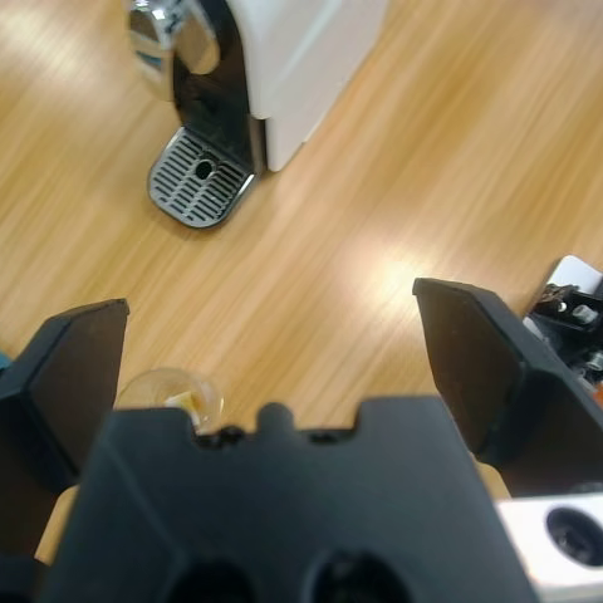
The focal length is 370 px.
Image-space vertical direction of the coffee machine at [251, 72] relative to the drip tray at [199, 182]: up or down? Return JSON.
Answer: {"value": "up"}
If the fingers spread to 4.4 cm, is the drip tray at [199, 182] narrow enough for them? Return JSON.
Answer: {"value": false}
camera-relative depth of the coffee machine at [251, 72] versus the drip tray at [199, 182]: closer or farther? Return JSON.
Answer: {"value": "closer"}
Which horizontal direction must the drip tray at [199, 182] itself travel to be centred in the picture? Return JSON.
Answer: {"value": "right"}
